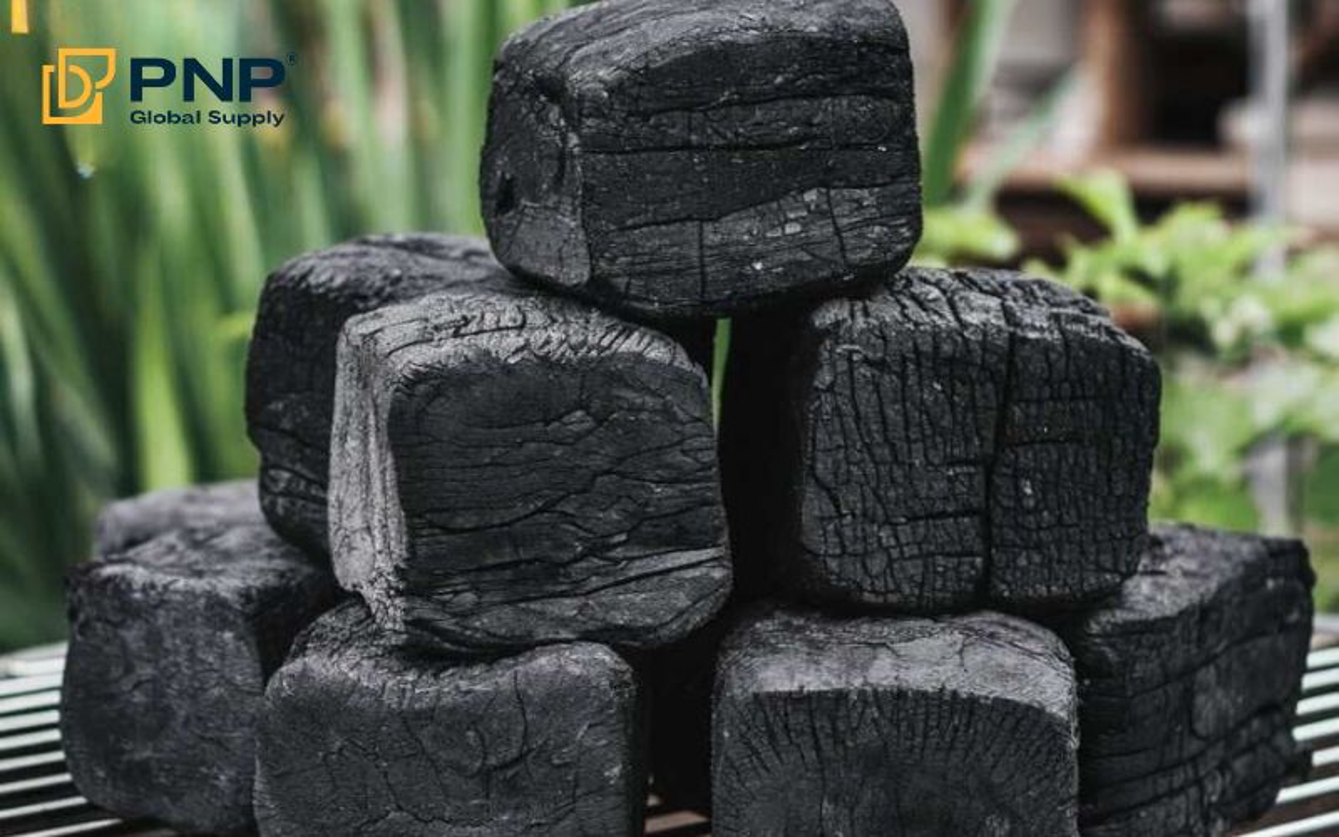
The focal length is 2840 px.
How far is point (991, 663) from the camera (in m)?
0.37
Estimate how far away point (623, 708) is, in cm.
37.0
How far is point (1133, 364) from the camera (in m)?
0.38
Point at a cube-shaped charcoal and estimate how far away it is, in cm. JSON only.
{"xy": [941, 447], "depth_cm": 37.9}
